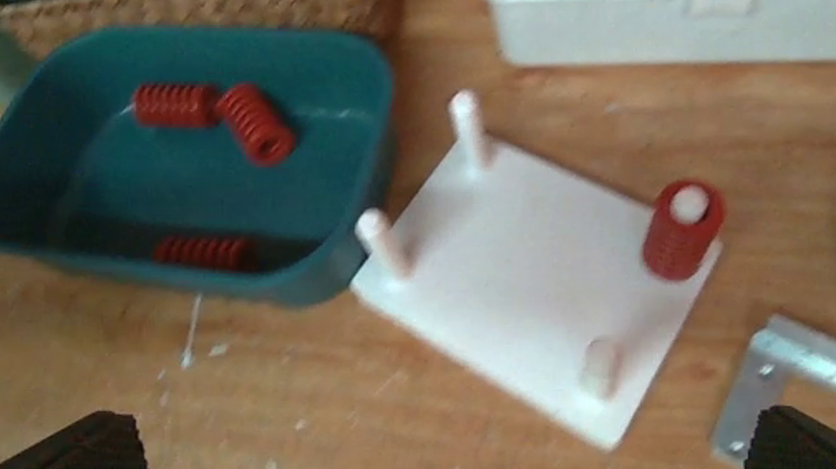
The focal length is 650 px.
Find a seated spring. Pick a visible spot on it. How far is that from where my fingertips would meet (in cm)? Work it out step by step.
Where the fingertips would meet: pixel (445, 439), depth ≈ 9.6 cm
Seated spring: pixel (680, 232), depth ≈ 28.6 cm
Ahead = object depth - fingertip depth = 28.6 - 9.6 = 19.0 cm
Right of the fingertips ≈ 10.7 cm
Down from the fingertips ≈ -2.6 cm
Total distance = √(ahead² + right² + down²) = √(19.0² + 10.7² + (-2.6)²) = 22.0 cm
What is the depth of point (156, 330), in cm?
37.8
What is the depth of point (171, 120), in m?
0.432
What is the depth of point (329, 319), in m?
0.363
